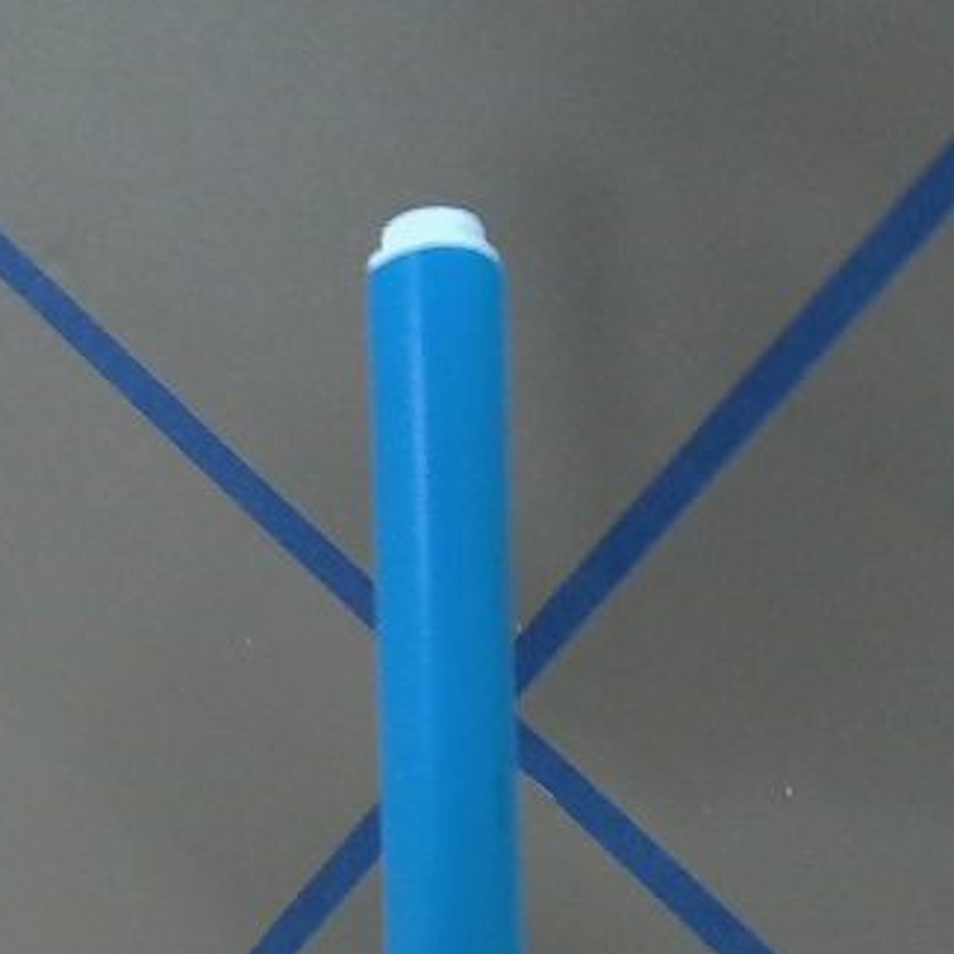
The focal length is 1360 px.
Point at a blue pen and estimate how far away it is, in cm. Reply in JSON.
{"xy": [440, 354], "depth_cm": 19.3}
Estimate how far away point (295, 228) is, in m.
0.344
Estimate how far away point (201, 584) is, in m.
0.371
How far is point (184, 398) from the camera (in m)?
0.365
